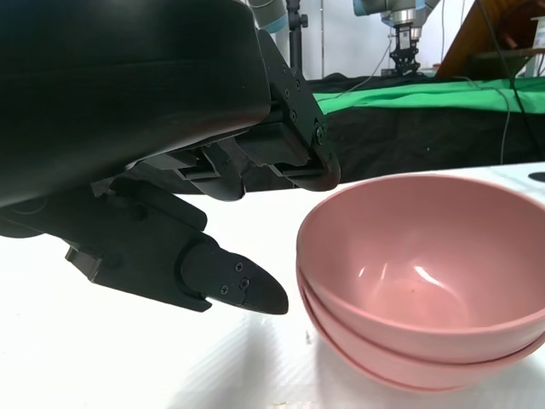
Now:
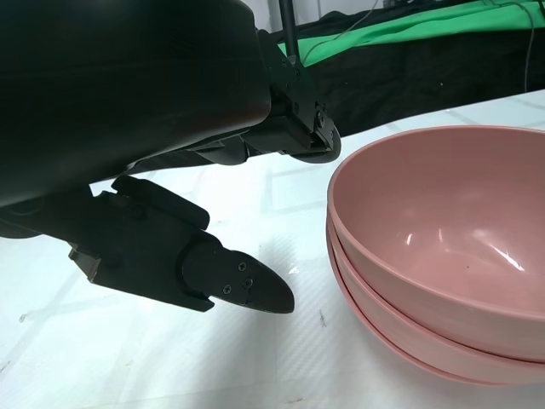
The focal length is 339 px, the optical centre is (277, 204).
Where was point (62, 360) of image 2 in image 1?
[61, 354]
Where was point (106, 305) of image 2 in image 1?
[104, 309]
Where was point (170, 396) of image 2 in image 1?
[165, 392]
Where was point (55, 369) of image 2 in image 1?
[54, 361]
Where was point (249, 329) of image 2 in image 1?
[241, 341]
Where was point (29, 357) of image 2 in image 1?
[28, 349]
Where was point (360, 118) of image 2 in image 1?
[352, 171]
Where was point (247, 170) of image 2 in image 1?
[245, 204]
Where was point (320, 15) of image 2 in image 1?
[323, 76]
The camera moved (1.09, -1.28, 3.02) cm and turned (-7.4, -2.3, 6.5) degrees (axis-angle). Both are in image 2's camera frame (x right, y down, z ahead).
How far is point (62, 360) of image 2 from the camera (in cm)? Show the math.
Same point in image 1: (61, 354)
Lens distortion: small
Corrected for the turn = (61, 354) rotated by (7.4, 2.3, -6.5) degrees = (104, 322)
Shift in x = 104 - 62 = 42 px
Pixels from centre = 104 - 277 = -173 px
Depth = (focal length * move right - pixels from centre * move ahead) / shift = (339 * 1.09 - (-173) * 3.02) / 42 = (369.51 - (-522.46)) / 42 = 891.97 / 42 = 21.2 cm
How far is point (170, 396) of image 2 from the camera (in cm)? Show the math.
Same point in image 1: (165, 392)
Lens distortion: small
Corrected for the turn = (165, 392) rotated by (7.4, 2.3, -6.5) degrees = (204, 346)
Shift in y = 346 - 396 = -50 px
Pixels from centre = 346 - 204 = 142 px
Depth = (focal length * move down - pixels from centre * move ahead) / shift = (339 * (-1.28) - 142 * 3.02) / (-50) = (-433.92 - 428.84) / (-50) = -862.76 / (-50) = 17.3 cm
